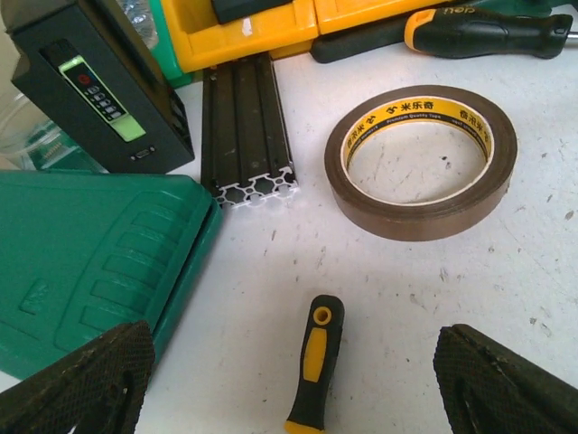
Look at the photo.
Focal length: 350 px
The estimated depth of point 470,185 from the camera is 17.1 centimetres.
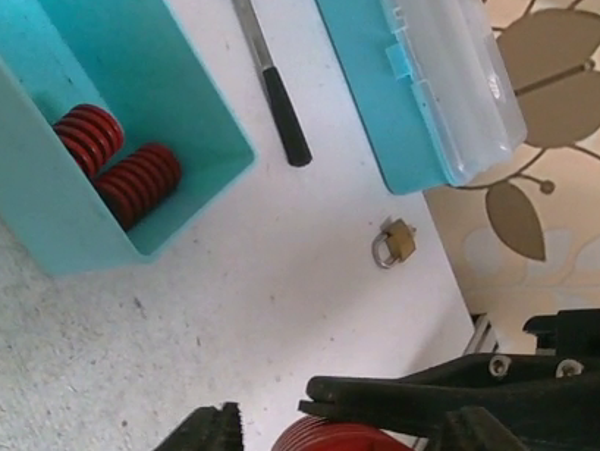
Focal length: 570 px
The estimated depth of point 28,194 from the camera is 25.0 centimetres.
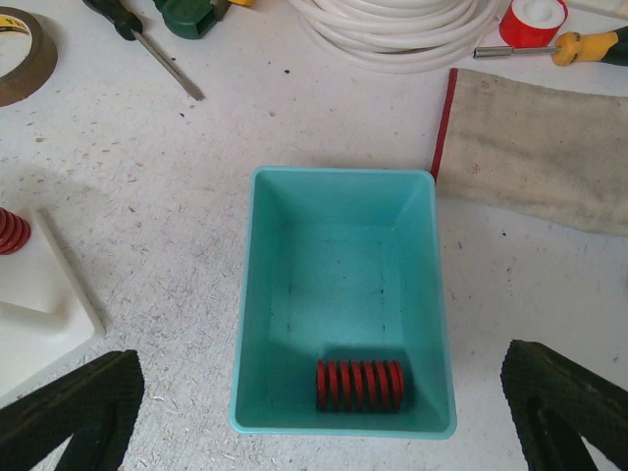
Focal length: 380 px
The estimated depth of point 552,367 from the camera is 7.5 centimetres.
